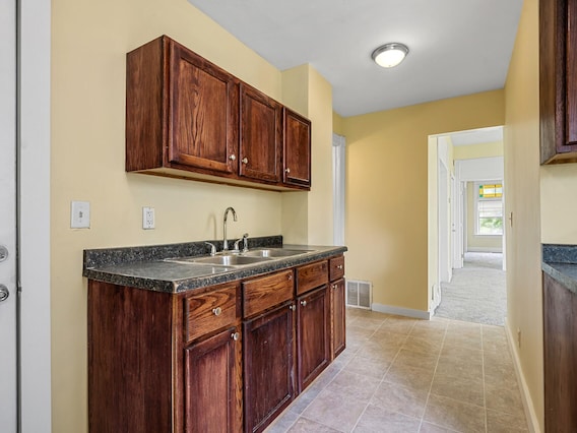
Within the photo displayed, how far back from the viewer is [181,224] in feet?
6.36

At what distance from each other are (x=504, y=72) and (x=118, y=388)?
379 cm

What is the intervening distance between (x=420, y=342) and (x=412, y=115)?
2557mm

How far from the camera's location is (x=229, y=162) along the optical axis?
187 centimetres

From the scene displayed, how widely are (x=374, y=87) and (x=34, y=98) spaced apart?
2.88m

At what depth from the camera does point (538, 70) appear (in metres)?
1.49

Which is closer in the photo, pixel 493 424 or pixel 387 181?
pixel 493 424

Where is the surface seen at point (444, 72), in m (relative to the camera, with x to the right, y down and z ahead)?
(1.50, -1.38, 2.85)

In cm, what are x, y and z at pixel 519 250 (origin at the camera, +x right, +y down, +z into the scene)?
(167, 25, 213)

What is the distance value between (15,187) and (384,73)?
2893 millimetres

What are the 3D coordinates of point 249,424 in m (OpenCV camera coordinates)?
(-0.19, 1.00, 1.48)

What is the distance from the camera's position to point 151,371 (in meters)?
1.22

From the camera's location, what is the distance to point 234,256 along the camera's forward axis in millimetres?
2084

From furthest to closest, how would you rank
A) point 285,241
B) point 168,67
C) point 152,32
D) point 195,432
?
point 285,241 > point 152,32 > point 168,67 > point 195,432

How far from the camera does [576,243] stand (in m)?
1.36

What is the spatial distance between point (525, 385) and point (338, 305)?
1.28 meters

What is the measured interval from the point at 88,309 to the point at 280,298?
0.93 meters

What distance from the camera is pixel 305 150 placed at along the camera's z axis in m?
2.64

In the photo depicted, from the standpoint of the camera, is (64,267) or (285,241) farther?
(285,241)

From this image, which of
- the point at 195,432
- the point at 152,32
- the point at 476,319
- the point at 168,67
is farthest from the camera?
the point at 476,319

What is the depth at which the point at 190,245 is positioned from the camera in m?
1.97

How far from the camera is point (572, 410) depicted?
3.43ft

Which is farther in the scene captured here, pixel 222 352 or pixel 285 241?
pixel 285 241
